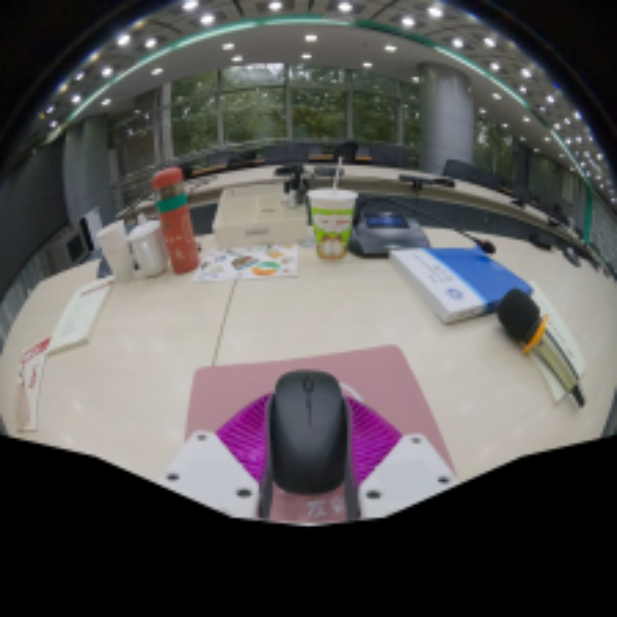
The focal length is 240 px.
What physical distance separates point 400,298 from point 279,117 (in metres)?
5.144

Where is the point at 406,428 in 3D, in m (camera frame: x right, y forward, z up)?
(0.099, 0.208, -0.122)

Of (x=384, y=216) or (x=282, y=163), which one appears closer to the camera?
(x=384, y=216)

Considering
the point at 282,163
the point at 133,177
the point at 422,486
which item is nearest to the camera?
the point at 422,486

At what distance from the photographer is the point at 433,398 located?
0.234 m

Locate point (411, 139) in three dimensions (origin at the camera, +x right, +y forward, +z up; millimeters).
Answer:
(2405, 4194, 3942)

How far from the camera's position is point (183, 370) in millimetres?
271

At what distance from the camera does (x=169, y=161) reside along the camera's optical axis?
3.726 m

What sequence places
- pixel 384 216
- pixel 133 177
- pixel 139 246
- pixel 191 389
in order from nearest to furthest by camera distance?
pixel 191 389
pixel 139 246
pixel 384 216
pixel 133 177

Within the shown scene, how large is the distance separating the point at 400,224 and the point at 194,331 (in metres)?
0.499

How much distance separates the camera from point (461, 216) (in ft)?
9.878

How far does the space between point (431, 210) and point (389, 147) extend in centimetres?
110.8

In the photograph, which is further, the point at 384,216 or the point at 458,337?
the point at 384,216

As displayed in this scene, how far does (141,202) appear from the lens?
1380 millimetres

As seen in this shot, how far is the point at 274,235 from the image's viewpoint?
1.750ft

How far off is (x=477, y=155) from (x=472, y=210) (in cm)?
290.4

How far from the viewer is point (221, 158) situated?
341.8 centimetres

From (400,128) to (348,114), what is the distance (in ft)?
4.123

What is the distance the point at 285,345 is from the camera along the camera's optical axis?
0.305m

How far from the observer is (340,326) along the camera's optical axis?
1.085ft

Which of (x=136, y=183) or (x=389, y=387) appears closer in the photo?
(x=389, y=387)

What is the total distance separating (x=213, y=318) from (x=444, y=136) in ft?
13.792

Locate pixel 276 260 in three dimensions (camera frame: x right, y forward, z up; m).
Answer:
(-0.066, 0.484, 0.097)
